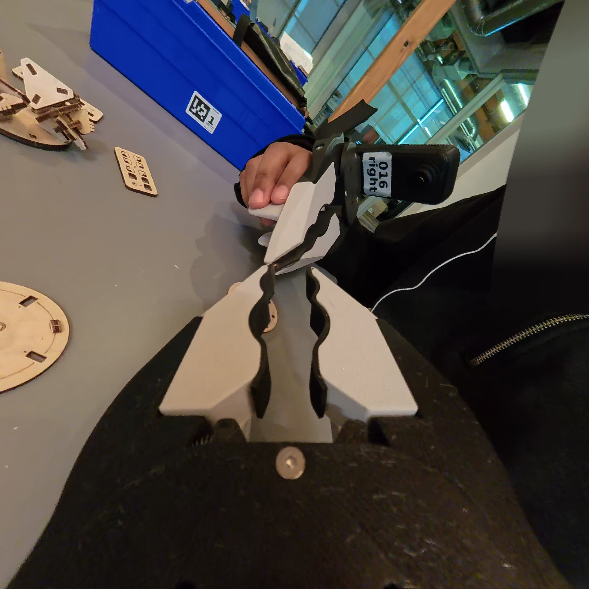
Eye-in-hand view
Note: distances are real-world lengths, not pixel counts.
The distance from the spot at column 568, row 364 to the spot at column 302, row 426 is 20.1 cm.
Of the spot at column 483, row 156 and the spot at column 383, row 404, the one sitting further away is the spot at column 483, row 156.
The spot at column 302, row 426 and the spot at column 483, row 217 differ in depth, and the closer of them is the spot at column 302, row 426.
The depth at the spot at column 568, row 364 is 18.2 cm.
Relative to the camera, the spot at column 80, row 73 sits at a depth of 25.3 cm.
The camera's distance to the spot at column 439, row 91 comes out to 437.4 cm.
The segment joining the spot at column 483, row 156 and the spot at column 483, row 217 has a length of 303.1 cm.
